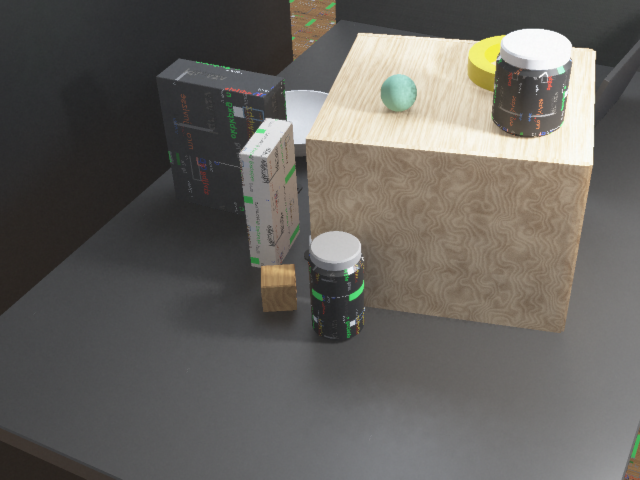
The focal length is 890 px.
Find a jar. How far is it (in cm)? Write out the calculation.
Pixel: (336, 285)
Endpoints: (336, 231), (336, 340)
Size in the image = 340 − 231 = 109 px
Actual size ≈ 13.4 cm
Depth = focal length × actual size ÷ size in the image = 890 × 13.4 ÷ 109 = 109.4 cm
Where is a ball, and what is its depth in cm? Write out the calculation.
Pixel: (398, 92)
Endpoints: (385, 105), (411, 79)
Size in the image = √((411 − 385)² + (105 − 79)²) = 37 px
Actual size ≈ 4.2 cm
Depth = focal length × actual size ÷ size in the image = 890 × 4.2 ÷ 37 = 101.0 cm
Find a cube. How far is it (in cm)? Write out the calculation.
Pixel: (278, 288)
Endpoints: (277, 265), (280, 310)
Size in the image = √((280 − 277)² + (310 − 265)²) = 45 px
Actual size ≈ 5.8 cm
Depth = focal length × actual size ÷ size in the image = 890 × 5.8 ÷ 45 = 114.7 cm
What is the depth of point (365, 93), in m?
1.086
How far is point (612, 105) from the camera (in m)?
1.501
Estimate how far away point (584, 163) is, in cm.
94.4
